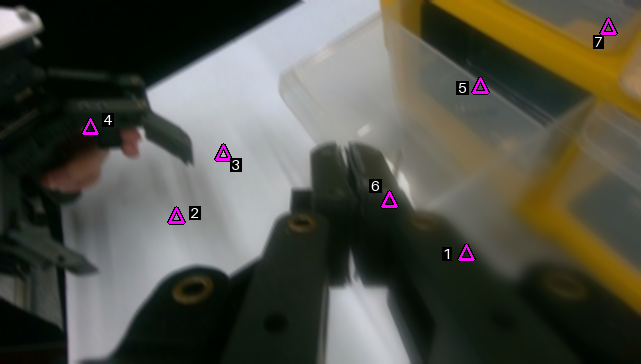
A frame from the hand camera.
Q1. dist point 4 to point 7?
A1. 26.9 cm

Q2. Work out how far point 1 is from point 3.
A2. 28.5 cm

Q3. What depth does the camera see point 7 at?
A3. 11.9 cm

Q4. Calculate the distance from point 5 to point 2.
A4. 26.1 cm

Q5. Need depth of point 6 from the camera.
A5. 8.4 cm

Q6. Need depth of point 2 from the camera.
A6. 29.6 cm

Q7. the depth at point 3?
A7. 32.0 cm

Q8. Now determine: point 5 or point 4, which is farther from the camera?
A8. point 4

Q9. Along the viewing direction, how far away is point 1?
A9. 6.7 cm

